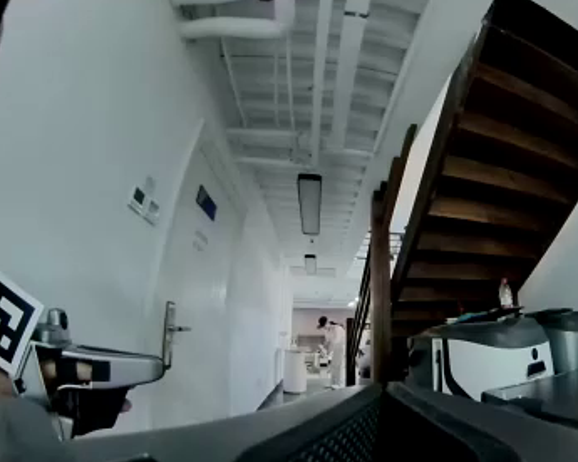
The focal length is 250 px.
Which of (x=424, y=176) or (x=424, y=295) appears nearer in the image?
(x=424, y=176)

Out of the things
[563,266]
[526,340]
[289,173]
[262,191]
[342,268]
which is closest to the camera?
[526,340]

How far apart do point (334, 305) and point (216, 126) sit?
3305 millimetres

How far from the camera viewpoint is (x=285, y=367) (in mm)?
3704

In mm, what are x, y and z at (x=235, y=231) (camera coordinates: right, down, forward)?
(-456, 5, 2274)

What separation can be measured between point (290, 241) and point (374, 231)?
1.925 meters

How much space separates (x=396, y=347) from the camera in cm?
196.1

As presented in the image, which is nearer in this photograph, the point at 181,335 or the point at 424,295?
the point at 181,335

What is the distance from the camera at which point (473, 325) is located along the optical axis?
81.4 cm

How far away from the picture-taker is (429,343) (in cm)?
98.1

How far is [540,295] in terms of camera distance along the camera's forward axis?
1323 millimetres

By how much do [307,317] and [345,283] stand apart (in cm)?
86.9

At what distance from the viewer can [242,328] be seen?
97.46 inches

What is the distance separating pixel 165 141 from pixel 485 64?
5.463 ft

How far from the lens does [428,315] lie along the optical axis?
191.4 centimetres

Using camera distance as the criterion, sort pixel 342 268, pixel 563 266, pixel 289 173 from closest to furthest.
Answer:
pixel 563 266 < pixel 289 173 < pixel 342 268

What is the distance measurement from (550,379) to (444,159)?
1.175m

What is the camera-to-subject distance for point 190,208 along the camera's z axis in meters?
1.547

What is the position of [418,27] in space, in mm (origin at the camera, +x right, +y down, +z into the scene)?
(537, -1050, 989)

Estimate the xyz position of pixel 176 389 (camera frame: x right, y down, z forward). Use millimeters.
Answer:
(-670, 819, 1285)

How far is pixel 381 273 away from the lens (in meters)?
1.952

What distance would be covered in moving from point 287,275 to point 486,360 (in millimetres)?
3911

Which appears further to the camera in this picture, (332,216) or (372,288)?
(332,216)
